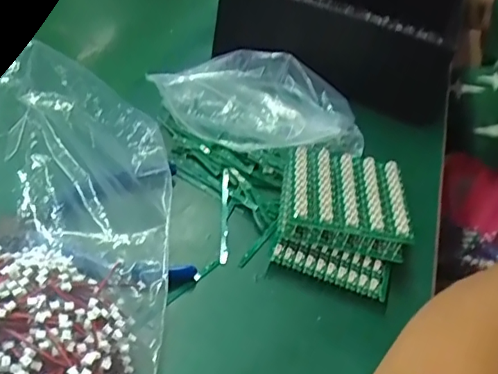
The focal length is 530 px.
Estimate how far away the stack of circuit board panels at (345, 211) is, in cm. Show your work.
Endpoints: (281, 192), (410, 218)
Real span ~ 9.8 cm
Apparent span = sqrt((410 - 281)**2 + (218 - 192)**2) = 132 px
Depth = focal length * real span / apparent span = 530 * 9.8 / 132 = 39.3 cm
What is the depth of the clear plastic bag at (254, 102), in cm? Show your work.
Endpoints: (146, 75), (362, 151)
Real span ~ 19.5 cm
Apparent span = sqrt((362 - 146)**2 + (151 - 75)**2) = 229 px
Depth = focal length * real span / apparent span = 530 * 19.5 / 229 = 45.1 cm
